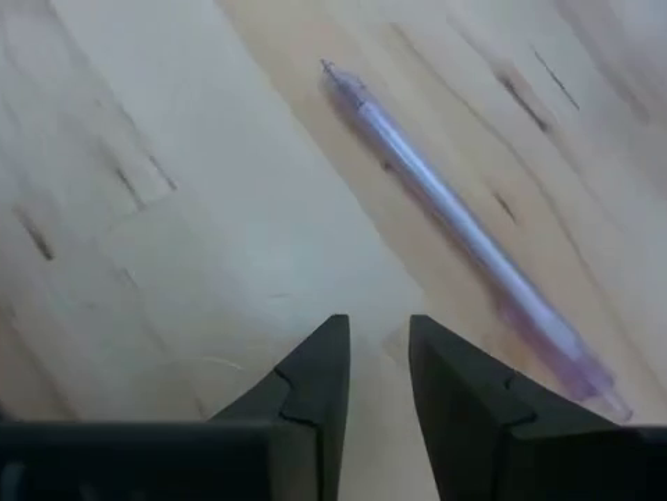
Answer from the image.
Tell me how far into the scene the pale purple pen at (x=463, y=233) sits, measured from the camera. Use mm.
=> The pale purple pen at (x=463, y=233) sits about 147 mm away.
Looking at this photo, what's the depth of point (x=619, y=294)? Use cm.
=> About 16 cm.
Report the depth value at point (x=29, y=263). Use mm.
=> 115 mm, roughly.
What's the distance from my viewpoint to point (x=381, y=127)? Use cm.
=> Around 15 cm.
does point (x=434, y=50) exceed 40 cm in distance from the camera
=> No.
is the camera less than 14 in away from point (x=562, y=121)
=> Yes.
